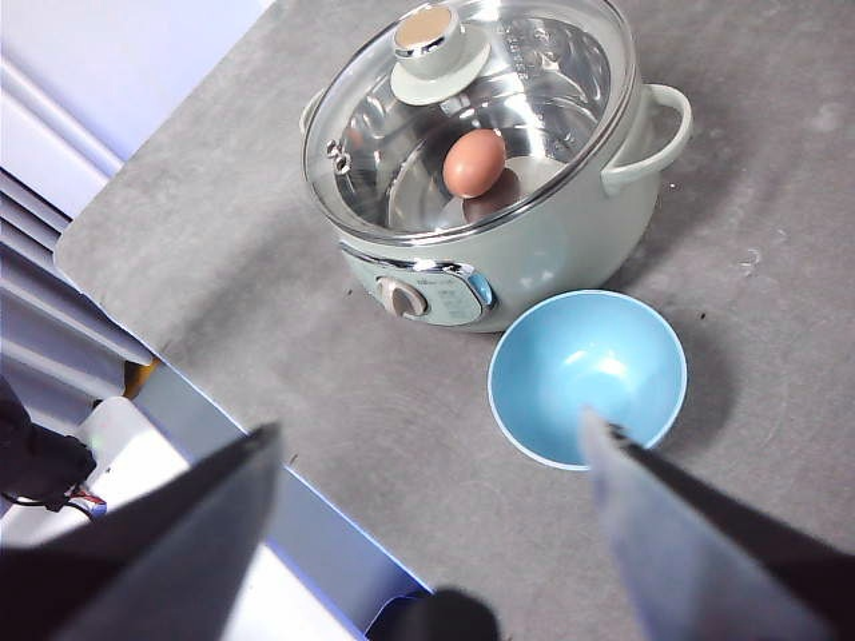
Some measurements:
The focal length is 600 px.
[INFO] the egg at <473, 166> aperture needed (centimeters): 5
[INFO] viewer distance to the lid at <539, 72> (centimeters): 46
